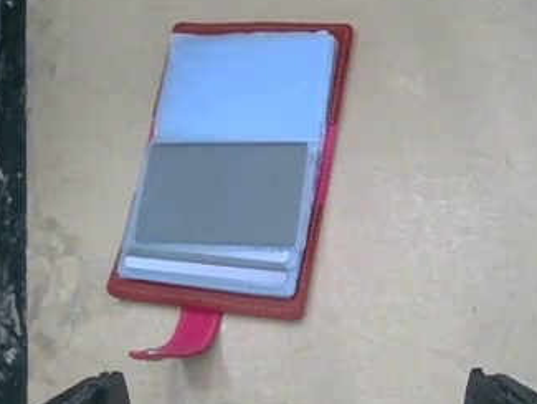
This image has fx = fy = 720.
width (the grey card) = 2 inches
